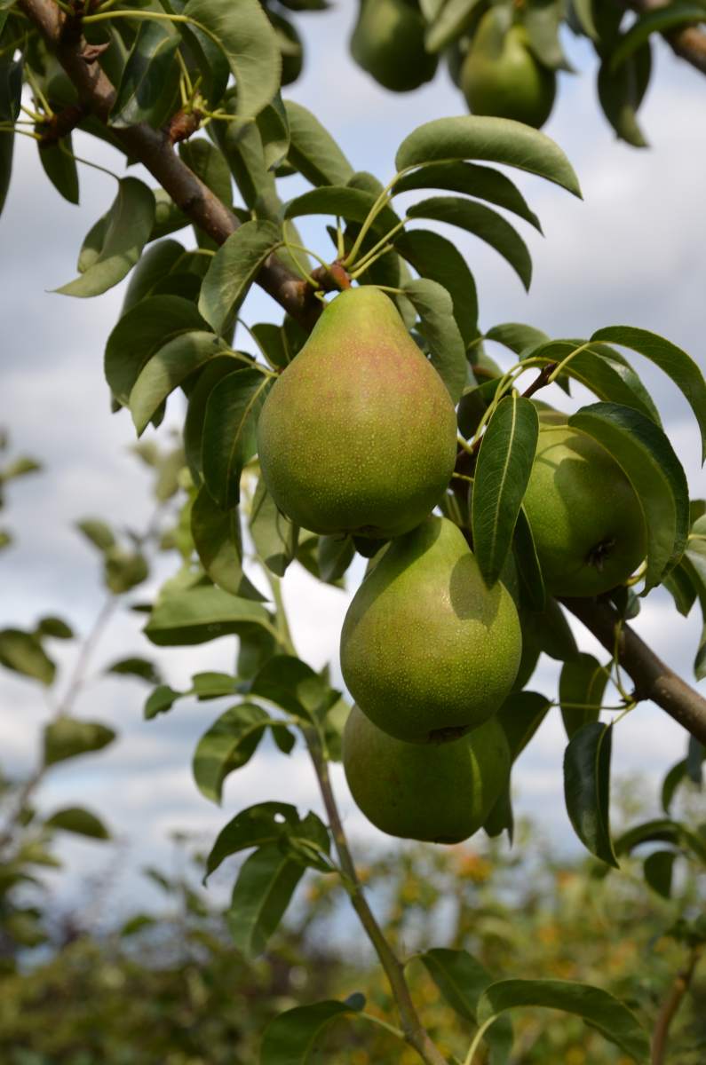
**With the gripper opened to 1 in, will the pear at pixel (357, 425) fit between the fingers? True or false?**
False

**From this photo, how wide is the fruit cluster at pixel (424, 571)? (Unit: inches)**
4.1

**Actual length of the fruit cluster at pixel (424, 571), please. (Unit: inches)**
8.2

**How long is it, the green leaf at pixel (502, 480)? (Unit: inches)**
2.7

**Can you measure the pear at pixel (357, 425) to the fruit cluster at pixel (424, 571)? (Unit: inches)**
2.6

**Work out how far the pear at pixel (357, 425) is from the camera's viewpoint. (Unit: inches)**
24.9

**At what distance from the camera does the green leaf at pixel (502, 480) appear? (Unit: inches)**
24.8

